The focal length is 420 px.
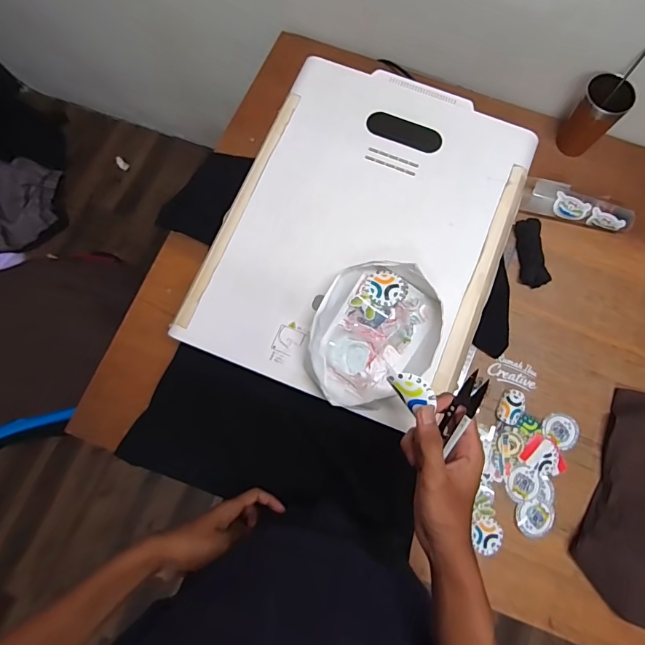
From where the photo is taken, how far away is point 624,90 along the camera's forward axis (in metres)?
0.65

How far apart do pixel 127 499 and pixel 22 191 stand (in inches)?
48.55

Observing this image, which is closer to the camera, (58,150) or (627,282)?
(627,282)

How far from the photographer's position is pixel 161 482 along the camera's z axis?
5.006 feet

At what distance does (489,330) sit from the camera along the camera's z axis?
73.1 centimetres

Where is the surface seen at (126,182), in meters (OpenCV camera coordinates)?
(-0.785, -0.583, 1.785)

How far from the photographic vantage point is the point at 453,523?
37.3 centimetres

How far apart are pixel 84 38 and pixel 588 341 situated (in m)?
1.99

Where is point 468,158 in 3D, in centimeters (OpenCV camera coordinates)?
(22.9, -25.7, 61.2)

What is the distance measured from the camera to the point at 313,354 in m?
0.54

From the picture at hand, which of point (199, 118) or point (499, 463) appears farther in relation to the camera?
point (199, 118)

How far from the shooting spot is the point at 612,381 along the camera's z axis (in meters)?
0.69

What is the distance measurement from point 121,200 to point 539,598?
182.8 centimetres

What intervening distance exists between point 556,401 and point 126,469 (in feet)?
4.58

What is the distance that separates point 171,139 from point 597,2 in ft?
5.09

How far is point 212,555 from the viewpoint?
554mm

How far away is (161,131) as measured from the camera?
1780 millimetres

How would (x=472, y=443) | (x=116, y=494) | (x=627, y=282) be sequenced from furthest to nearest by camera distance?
(x=116, y=494) > (x=627, y=282) > (x=472, y=443)

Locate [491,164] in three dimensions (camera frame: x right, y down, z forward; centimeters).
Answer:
(26.4, -24.6, 60.5)

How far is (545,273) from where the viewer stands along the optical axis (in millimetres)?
716

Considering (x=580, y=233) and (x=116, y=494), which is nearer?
(x=580, y=233)

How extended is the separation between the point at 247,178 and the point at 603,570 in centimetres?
83.4

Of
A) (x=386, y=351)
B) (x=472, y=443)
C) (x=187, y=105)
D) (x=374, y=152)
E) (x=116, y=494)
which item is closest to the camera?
(x=472, y=443)
